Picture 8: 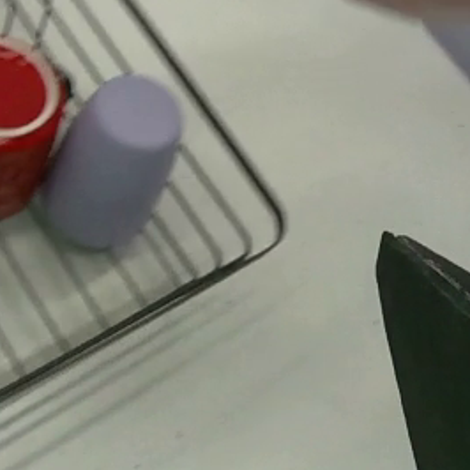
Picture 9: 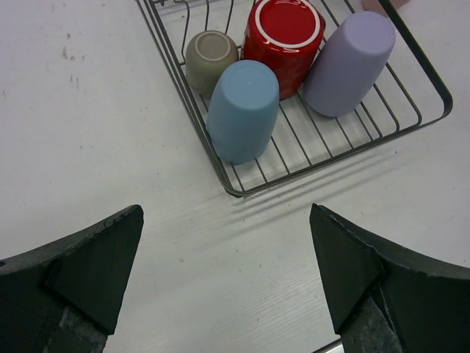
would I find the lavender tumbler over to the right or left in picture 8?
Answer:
Left.
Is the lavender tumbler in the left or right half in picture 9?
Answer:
Right.
